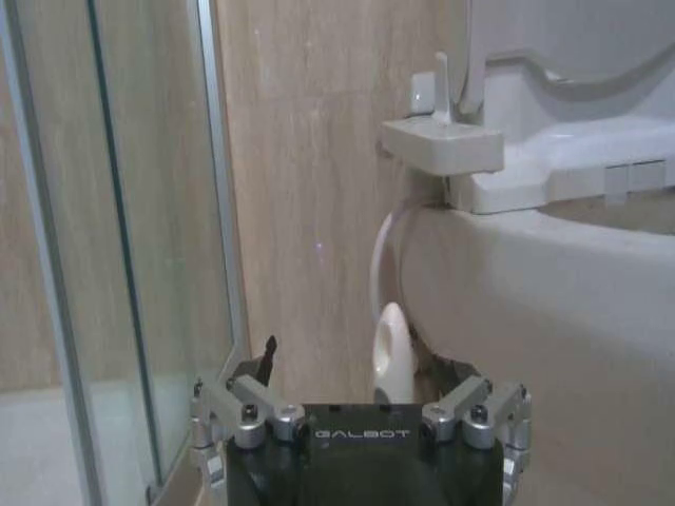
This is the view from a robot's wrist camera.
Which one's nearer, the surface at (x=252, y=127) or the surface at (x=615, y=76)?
surface at (x=615, y=76)
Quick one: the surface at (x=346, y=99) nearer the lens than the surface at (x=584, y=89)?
No
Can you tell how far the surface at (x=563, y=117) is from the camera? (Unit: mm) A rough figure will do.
464
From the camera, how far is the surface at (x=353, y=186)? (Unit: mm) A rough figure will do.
736
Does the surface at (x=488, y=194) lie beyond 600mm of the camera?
No
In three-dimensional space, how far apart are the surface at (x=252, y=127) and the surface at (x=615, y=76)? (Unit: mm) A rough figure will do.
609
